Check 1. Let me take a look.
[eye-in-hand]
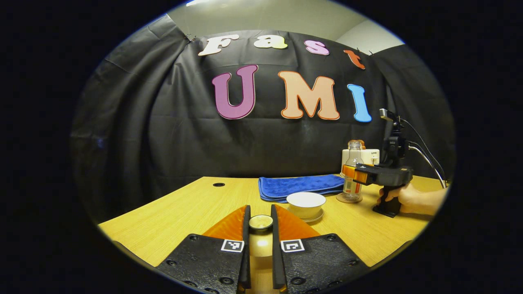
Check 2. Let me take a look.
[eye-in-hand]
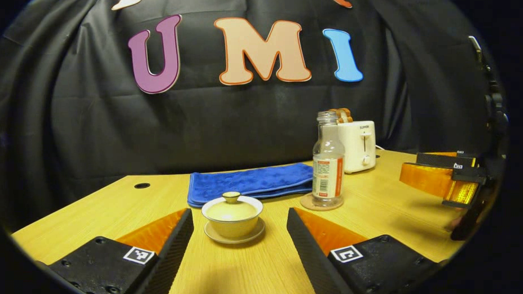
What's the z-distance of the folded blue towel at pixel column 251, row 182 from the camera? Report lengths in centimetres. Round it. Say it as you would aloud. Forty-two centimetres.
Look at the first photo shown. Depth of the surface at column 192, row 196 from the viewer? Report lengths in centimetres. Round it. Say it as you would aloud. Thirty-eight centimetres.
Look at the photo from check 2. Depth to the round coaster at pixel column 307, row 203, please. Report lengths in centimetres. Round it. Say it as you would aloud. Thirty-four centimetres.
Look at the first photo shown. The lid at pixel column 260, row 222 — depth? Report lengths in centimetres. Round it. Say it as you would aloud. Eleven centimetres.
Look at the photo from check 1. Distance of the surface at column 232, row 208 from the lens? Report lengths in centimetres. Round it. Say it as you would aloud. Thirty-two centimetres.
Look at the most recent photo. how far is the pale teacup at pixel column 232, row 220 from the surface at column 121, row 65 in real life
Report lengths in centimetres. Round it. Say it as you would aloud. Seventy-three centimetres.
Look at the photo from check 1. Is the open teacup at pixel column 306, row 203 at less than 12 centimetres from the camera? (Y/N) N.
